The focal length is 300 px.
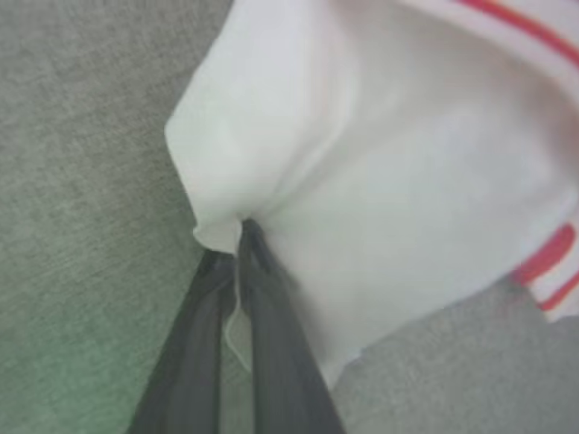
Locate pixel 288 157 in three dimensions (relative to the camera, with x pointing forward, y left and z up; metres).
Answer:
(0.086, 0.000, 0.017)

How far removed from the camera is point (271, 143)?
83 mm

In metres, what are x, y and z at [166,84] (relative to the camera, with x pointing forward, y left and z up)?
(0.070, 0.031, 0.034)

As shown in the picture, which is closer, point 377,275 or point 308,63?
point 308,63

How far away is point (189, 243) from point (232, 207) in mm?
16

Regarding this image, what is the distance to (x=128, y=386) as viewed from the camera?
82 millimetres

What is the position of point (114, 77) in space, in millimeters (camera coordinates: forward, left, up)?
(66, 43, 35)

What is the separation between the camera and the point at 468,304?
113mm

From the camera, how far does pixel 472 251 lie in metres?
0.111

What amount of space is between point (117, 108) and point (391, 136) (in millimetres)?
81

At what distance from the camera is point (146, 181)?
73 mm

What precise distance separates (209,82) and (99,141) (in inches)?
1.26

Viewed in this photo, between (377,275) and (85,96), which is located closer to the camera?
(85,96)

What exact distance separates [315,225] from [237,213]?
1.02 inches

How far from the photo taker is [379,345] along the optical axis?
106mm

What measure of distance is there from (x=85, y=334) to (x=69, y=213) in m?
0.035

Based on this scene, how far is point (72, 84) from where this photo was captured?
0.064 meters

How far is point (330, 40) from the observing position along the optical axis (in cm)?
8.4

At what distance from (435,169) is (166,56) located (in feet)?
0.291

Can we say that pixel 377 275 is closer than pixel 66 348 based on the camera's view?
No

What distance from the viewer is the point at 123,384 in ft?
0.268
